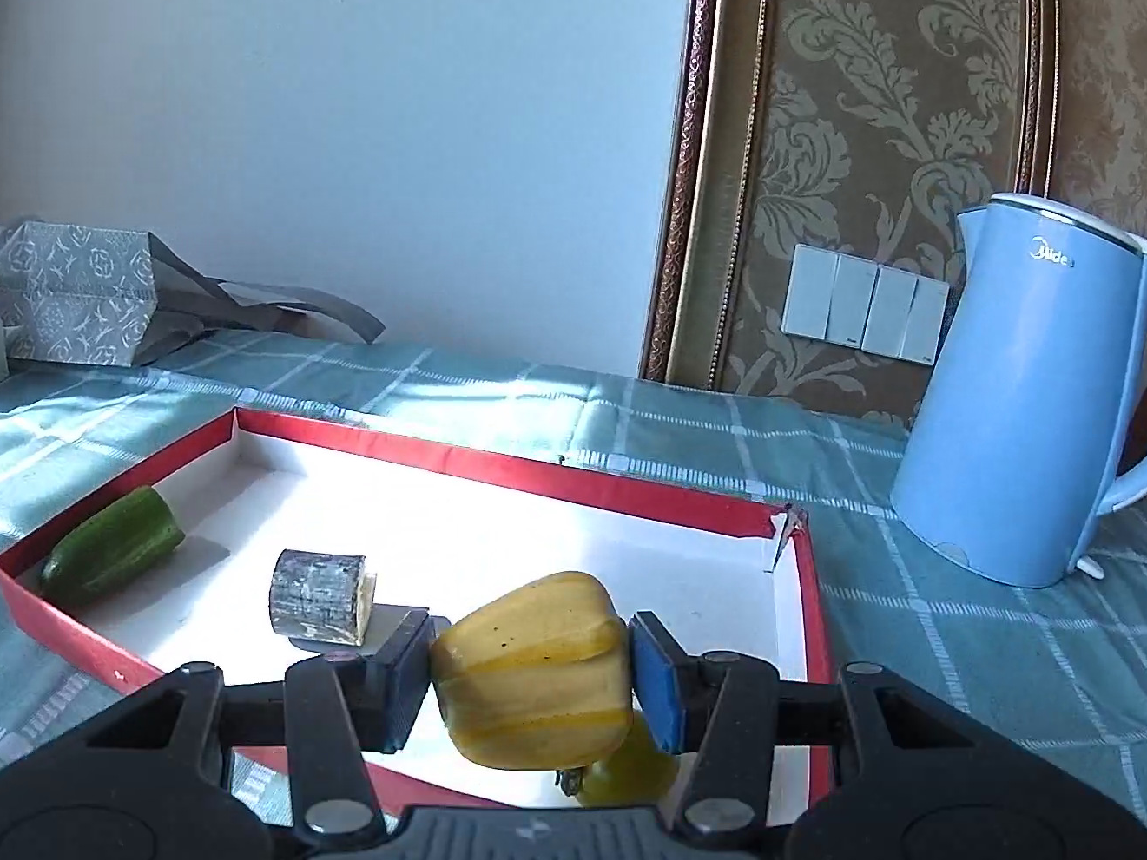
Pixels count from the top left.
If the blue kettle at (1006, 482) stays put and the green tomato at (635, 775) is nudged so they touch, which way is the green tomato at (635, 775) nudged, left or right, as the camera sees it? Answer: Right
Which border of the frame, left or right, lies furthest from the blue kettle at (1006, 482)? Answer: Left
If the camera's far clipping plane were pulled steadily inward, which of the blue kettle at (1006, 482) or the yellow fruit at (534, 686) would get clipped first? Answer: The blue kettle
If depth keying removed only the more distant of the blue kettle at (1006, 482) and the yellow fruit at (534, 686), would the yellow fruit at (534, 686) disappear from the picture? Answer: No
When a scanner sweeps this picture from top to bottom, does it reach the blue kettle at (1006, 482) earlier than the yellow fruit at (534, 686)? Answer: Yes
